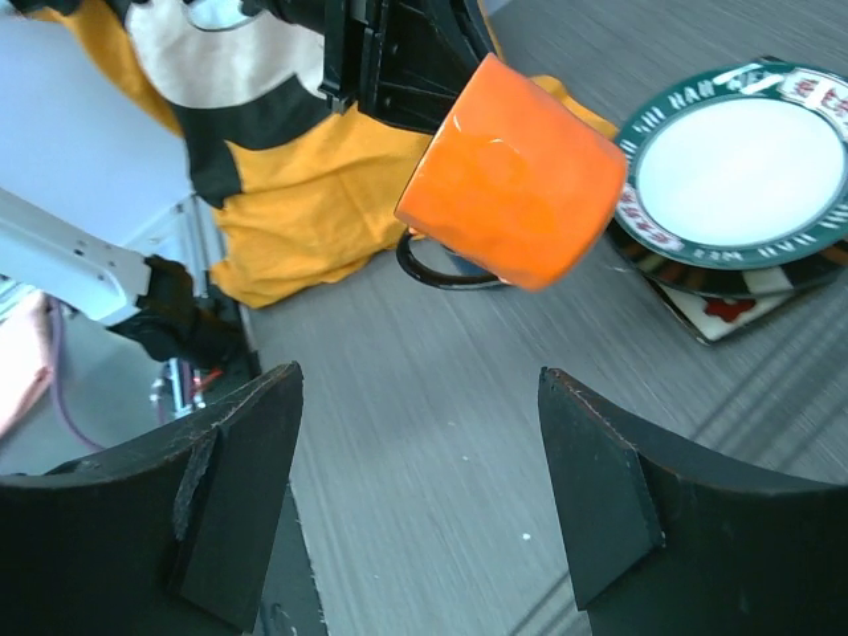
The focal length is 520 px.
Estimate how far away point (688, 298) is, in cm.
40.6
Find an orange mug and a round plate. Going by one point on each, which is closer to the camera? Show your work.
Orange mug: at (517, 184), depth ~ 22.4 cm
Round plate: at (737, 153), depth ~ 43.0 cm
Depths: 22.4 < 43.0
Closer: orange mug
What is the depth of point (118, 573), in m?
0.06
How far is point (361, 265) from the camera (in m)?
0.59
